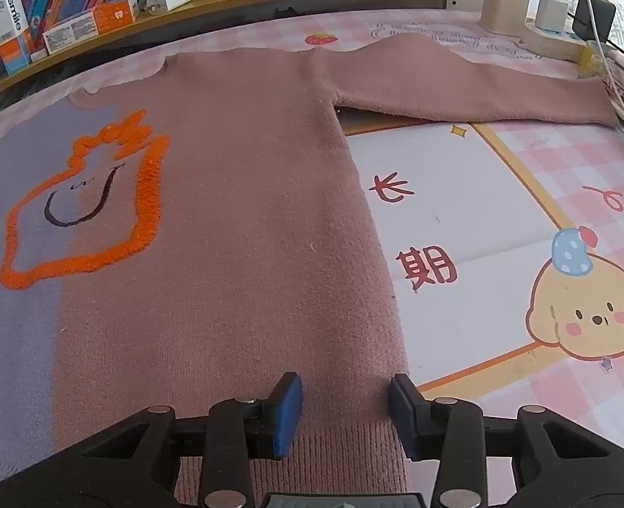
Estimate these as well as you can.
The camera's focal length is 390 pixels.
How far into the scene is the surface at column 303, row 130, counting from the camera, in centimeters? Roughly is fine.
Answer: 27 cm.
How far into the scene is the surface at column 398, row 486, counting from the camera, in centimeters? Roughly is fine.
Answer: 12 cm.
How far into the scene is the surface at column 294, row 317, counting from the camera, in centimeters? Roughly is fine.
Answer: 16 cm.
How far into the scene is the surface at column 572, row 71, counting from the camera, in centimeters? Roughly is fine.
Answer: 37 cm.
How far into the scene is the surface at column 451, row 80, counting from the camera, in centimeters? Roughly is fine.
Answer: 31 cm.
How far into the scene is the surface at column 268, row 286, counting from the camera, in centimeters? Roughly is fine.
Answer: 17 cm.
